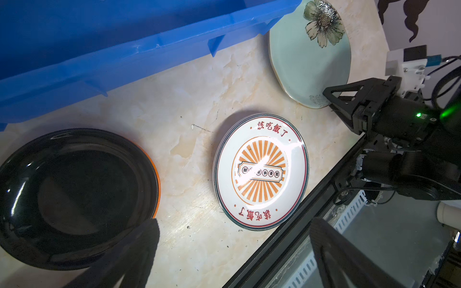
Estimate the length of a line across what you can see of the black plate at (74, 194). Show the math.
Physical span ≈ 15.3 cm
Edges: (80, 128), (80, 268)
Span in the image = 268 - 128 = 140 px
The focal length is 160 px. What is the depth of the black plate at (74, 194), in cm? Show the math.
Depth = focal length · physical span / span in the image = 160 · 15.3 / 140 = 17.5 cm
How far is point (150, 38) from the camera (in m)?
0.157
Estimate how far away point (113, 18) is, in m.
0.206
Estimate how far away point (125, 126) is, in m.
0.217
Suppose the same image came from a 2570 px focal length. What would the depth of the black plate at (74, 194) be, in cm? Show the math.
Depth = focal length · physical span / span in the image = 2570 · 15.3 / 140 = 280.9 cm
